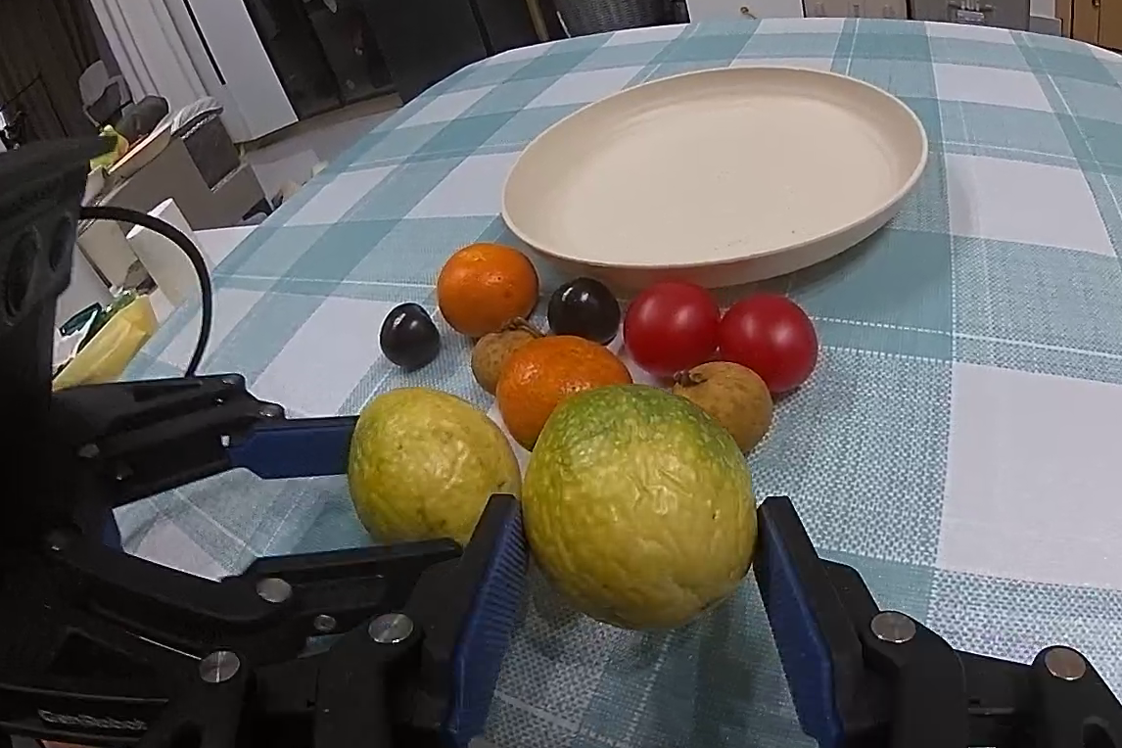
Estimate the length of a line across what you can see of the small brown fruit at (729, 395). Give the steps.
True size ≈ 2.5 cm
Endpoints: (697, 367), (767, 428)
Size in pixels = √((767 - 697)² + (428 - 367)²) = 93 px
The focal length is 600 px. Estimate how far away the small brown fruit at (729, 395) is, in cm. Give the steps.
Distance = focal length · true size / size in pixels = 600 · 2.5 / 93 = 16.1 cm
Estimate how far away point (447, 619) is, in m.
0.081
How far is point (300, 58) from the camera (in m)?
2.230
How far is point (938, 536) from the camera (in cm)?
13.9
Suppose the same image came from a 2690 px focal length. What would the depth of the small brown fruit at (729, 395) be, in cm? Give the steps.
Distance = focal length · true size / size in pixels = 2690 · 2.5 / 93 = 72.3 cm
